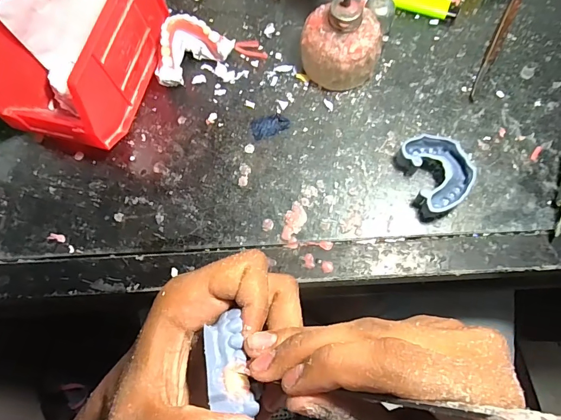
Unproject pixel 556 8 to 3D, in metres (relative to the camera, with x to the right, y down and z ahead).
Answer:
(0.288, -0.210, 0.403)

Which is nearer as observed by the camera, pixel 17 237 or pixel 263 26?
pixel 17 237

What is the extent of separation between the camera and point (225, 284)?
201mm

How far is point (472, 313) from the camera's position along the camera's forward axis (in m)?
0.50

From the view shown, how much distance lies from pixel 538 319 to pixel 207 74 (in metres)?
0.92

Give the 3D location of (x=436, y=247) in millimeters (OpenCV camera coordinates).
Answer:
(139, 33, 340)

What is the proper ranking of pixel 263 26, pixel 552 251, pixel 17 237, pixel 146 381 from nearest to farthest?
pixel 146 381 → pixel 552 251 → pixel 17 237 → pixel 263 26

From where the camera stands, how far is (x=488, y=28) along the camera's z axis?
1.323 ft

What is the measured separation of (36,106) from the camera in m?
0.39

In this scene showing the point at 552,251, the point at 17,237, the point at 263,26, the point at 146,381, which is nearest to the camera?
the point at 146,381

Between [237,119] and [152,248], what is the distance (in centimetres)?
14.8

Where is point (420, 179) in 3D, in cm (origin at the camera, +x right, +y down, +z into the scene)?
(13.0, -2.8, 35.8)

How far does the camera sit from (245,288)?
0.660 ft

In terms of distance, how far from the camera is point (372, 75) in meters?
0.39

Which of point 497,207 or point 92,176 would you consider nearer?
point 497,207

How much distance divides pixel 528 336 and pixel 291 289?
0.96 meters

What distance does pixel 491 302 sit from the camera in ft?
1.63

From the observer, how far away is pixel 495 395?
0.467 feet

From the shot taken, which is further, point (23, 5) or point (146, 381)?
point (23, 5)

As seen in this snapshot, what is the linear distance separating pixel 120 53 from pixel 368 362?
0.35 m

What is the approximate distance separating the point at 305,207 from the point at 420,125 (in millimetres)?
139

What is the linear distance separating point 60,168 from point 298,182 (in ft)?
0.75

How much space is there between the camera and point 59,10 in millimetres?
365
